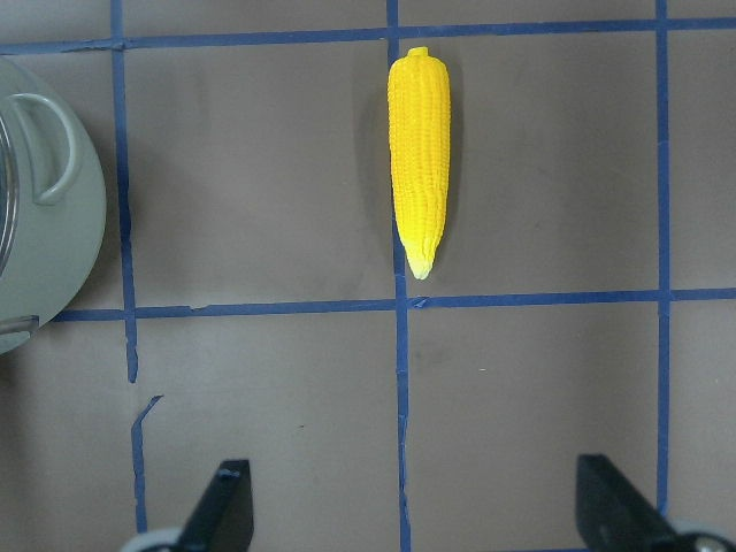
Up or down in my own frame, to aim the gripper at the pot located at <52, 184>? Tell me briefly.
You'd move up.
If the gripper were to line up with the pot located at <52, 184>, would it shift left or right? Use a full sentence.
The side of the gripper that the pot located at <52, 184> is on is the left.
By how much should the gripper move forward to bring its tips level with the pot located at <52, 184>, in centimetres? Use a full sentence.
Counting only the direction the gripper points, the pot located at <52, 184> is ahead of the jaw tips by 22 centimetres.
